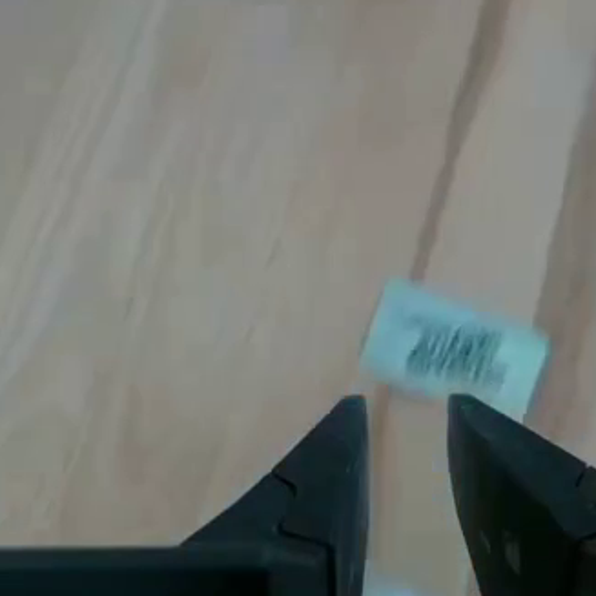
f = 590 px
hand lined up w/ the sachet at (456, 349) to within 5 centimetres? (Y/N)
Answer: Y.
Would moving the gripper 19 centimetres in its pointing direction leave it still before the sachet at (456, 349)? (Y/N)
Answer: N.
